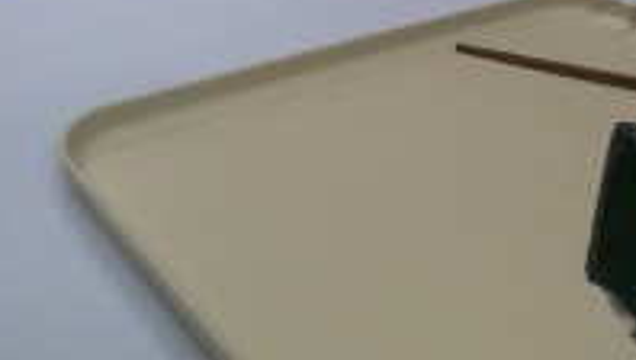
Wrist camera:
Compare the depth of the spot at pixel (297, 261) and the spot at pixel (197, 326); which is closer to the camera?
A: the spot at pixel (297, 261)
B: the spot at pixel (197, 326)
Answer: B
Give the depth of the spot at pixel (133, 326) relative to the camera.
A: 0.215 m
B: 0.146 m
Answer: A
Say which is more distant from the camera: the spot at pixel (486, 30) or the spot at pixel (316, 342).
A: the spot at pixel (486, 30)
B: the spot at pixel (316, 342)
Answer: A
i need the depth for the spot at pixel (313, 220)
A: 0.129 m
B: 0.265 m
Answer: B
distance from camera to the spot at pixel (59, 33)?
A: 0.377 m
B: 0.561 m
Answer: A
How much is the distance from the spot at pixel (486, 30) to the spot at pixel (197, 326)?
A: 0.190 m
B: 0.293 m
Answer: B
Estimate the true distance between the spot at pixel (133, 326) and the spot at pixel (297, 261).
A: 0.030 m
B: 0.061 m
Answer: B
